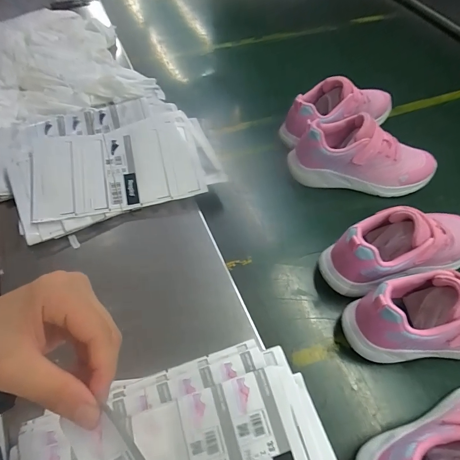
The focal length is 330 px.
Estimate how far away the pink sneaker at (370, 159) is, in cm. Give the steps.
Opposite edges: (289, 151), (436, 170)
Actual span parallel to the image plane ≈ 23.1 cm
Span in pixels = √((436 − 289)² + (170 − 151)²) = 148 px
Depth = focal length × actual span ÷ span in pixels = 330 × 23.1 ÷ 148 = 51.5 cm
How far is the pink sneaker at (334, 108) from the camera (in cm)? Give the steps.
Opposite edges: (280, 126), (391, 97)
Actual span parallel to the image plane ≈ 20.3 cm
Span in pixels = √((391 − 280)² + (126 − 97)²) = 115 px
Depth = focal length × actual span ÷ span in pixels = 330 × 20.3 ÷ 115 = 58.3 cm
